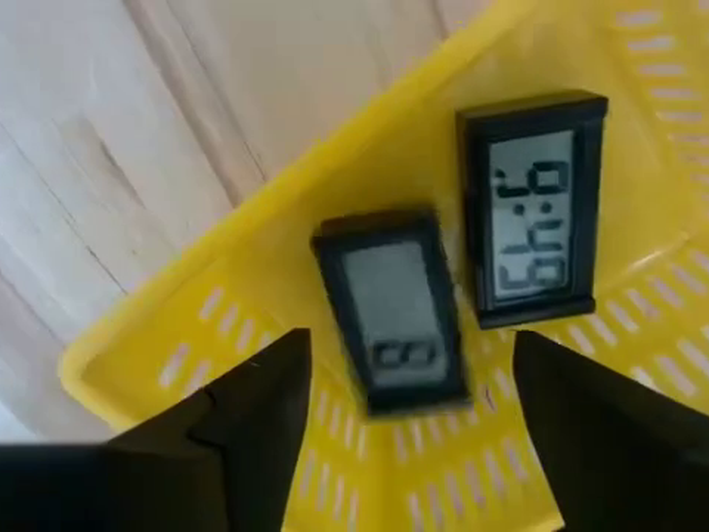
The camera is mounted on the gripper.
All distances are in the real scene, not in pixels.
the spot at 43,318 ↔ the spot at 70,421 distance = 1.7 inches
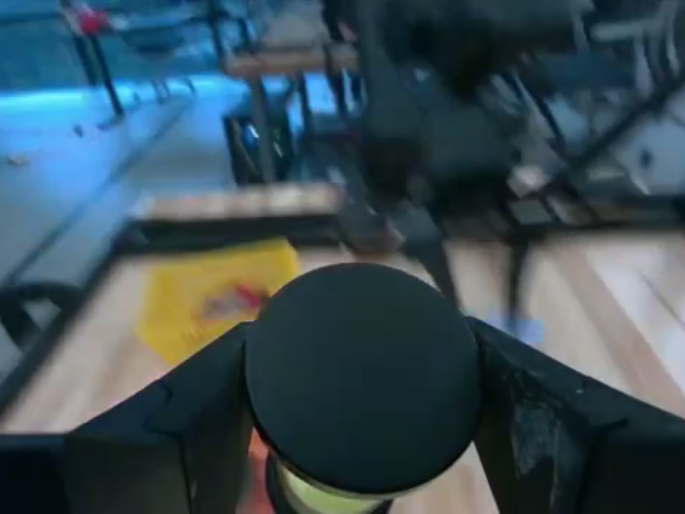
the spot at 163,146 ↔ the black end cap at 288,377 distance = 145.1 inches
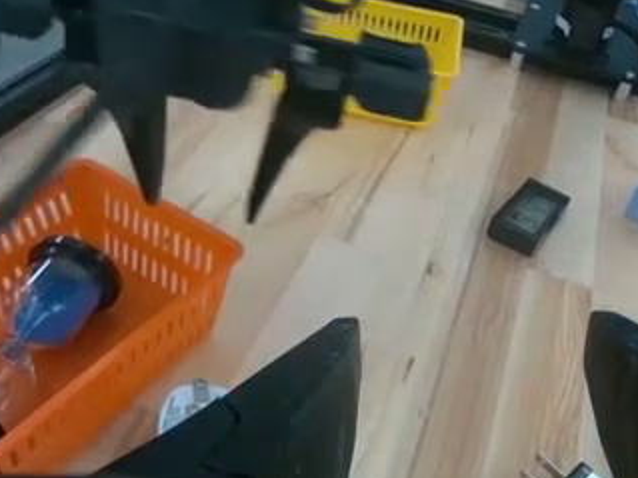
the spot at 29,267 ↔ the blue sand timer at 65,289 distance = 1.1 inches
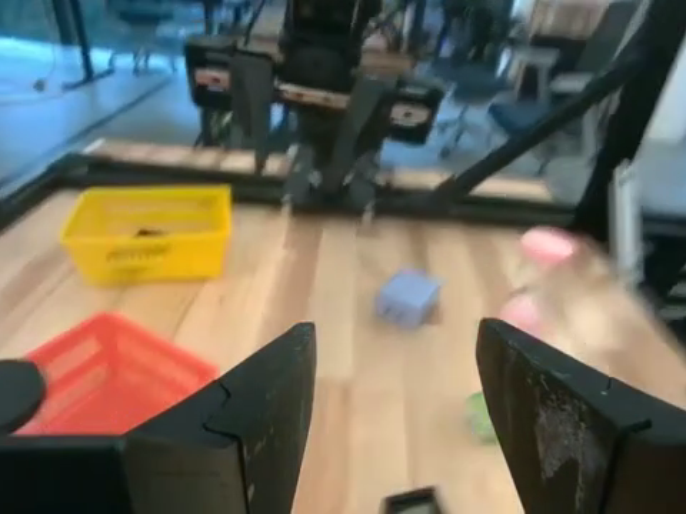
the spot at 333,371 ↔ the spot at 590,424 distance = 13.1 inches
